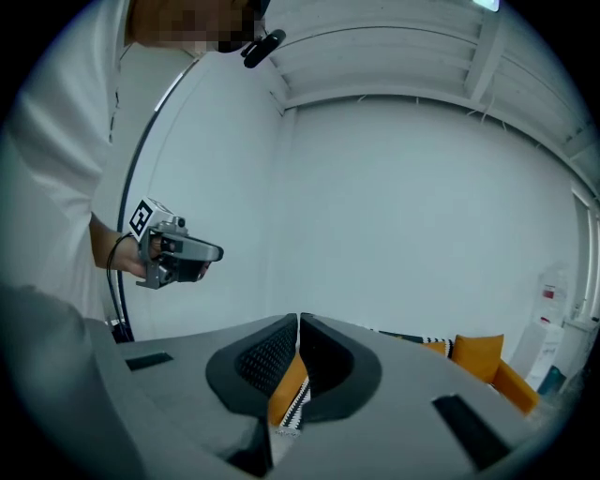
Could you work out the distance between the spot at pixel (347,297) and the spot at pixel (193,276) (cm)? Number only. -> 75.9
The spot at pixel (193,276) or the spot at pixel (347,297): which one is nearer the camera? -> spot at pixel (193,276)
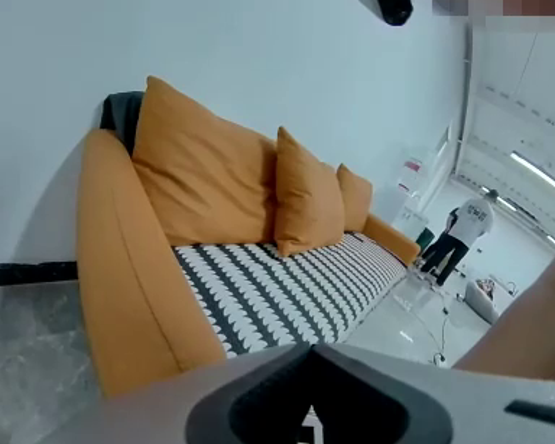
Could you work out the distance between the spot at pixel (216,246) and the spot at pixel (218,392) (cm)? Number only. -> 49.3
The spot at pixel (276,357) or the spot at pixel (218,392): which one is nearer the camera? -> spot at pixel (218,392)
